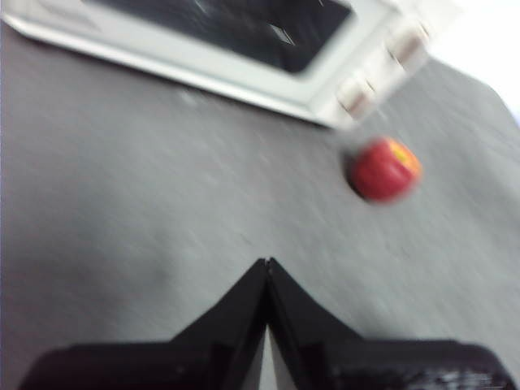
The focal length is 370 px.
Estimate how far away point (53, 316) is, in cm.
23.0
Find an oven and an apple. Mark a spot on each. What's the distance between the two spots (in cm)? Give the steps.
Oven: at (244, 49), depth ≈ 35.2 cm
Apple: at (383, 170), depth ≈ 41.7 cm
Offset in the image plane ≈ 18.9 cm
Depth offset = 41.7 - 35.2 = 6.5 cm
Total distance = sqrt(offset in the image plane^2 + depth offset^2) = sqrt(18.9^2 + 6.5^2) = 20.0 cm
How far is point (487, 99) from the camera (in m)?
0.936
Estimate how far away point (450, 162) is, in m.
0.637
